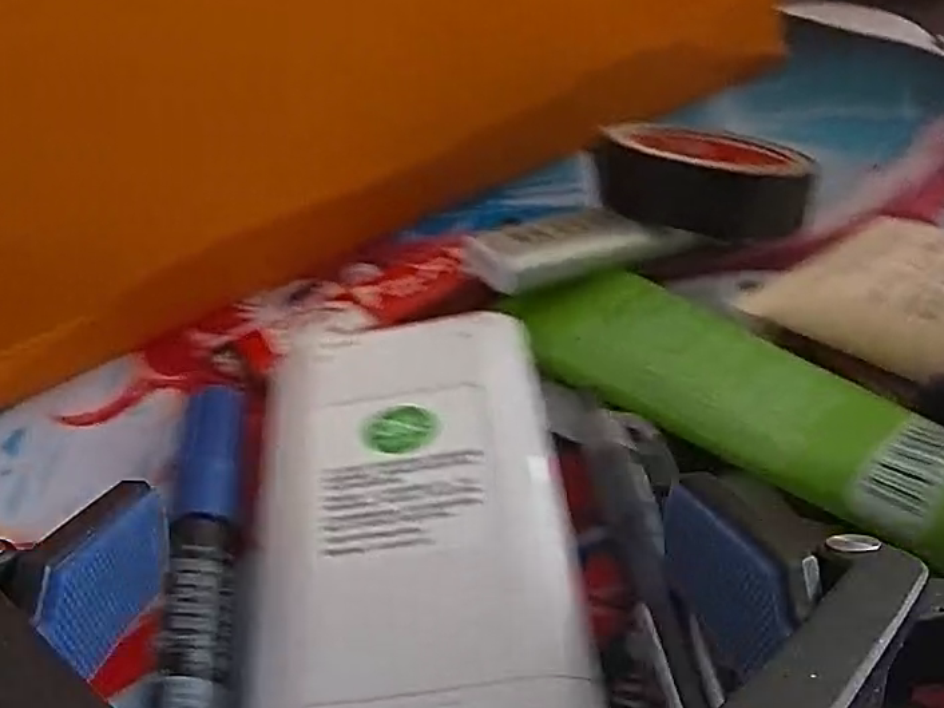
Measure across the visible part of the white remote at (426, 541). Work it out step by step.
Actual span: about 5.4 cm
Edge pixels: (255, 546), (572, 537)
Span in the image = sqrt((572 - 255)^2 + (546 - 537)^2) = 317 px
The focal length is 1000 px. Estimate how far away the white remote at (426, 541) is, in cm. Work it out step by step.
Depth = focal length * actual span / span in the image = 1000 * 5.4 / 317 = 17.0 cm
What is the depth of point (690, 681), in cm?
14.0
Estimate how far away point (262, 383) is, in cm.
22.2
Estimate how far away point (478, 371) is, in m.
0.191
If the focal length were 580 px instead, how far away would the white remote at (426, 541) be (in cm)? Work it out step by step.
Depth = focal length * actual span / span in the image = 580 * 5.4 / 317 = 9.9 cm
